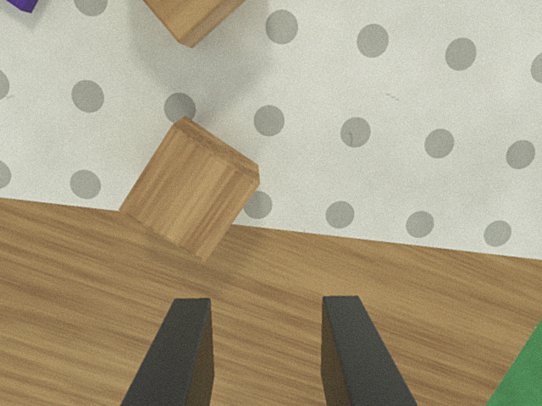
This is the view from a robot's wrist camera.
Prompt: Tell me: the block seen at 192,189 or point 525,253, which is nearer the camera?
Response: block seen at 192,189

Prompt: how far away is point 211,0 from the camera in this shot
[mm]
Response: 134

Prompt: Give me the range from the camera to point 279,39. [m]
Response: 0.172

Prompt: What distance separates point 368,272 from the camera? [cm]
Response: 20.2

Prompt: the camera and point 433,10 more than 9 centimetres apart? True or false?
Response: true

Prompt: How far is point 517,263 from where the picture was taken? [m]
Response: 0.204

